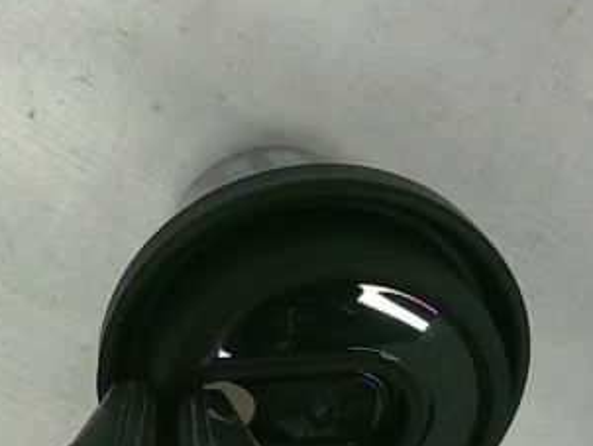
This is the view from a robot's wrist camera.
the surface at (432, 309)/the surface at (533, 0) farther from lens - the surface at (533, 0)
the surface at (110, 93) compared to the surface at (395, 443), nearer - the surface at (395, 443)
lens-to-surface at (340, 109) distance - 0.248 m
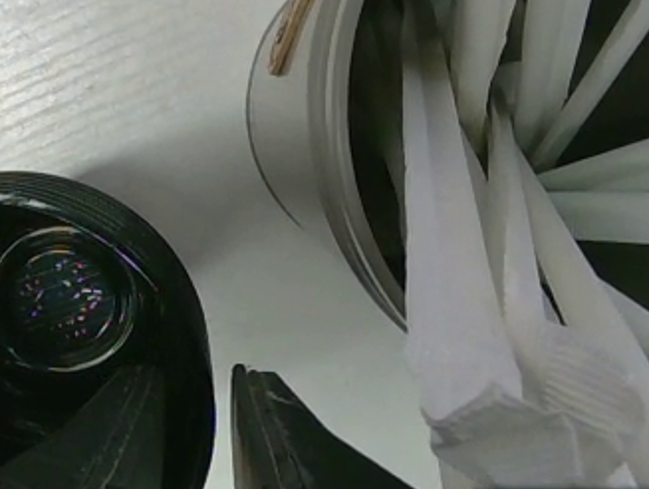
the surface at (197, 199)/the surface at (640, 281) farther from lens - the surface at (197, 199)
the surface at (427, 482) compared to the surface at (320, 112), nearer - the surface at (320, 112)
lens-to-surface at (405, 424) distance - 0.298 m
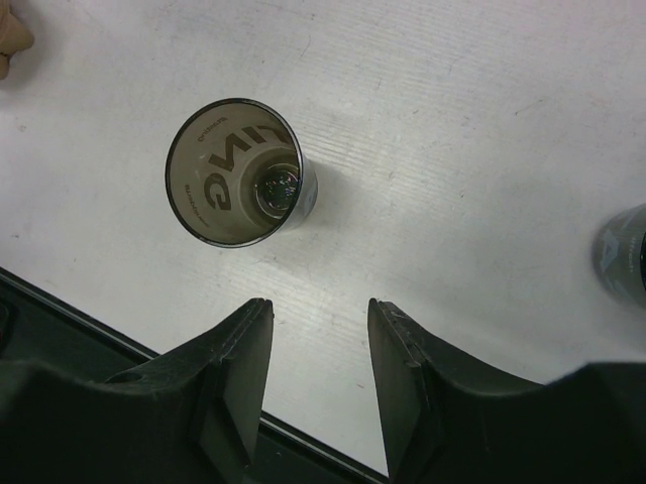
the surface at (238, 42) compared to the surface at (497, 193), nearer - the surface at (497, 193)
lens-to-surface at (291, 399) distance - 0.323 m
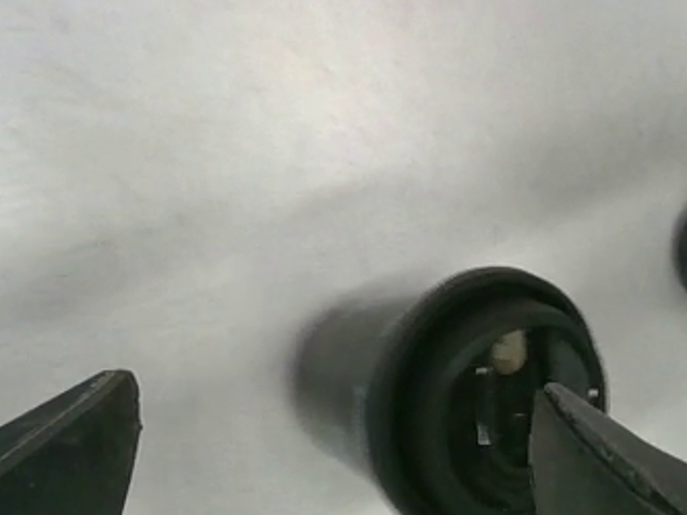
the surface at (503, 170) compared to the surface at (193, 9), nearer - the surface at (193, 9)
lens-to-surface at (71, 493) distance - 0.117 m
